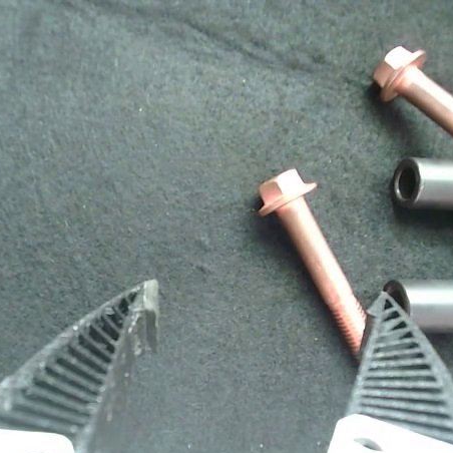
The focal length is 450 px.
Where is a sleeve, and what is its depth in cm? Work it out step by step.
Pixel: (451, 305)
Edge pixels: (445, 333), (446, 280)
Span in pixels = sqrt((446 - 445)**2 + (333 - 280)**2) = 53 px
Real span ~ 1.8 cm
Depth = focal length * real span / span in pixels = 450 * 1.8 / 53 = 15.3 cm
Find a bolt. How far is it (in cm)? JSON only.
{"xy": [313, 256], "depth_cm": 15.1}
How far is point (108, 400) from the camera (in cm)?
10.0
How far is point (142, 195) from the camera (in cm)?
15.9
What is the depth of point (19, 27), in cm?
16.6
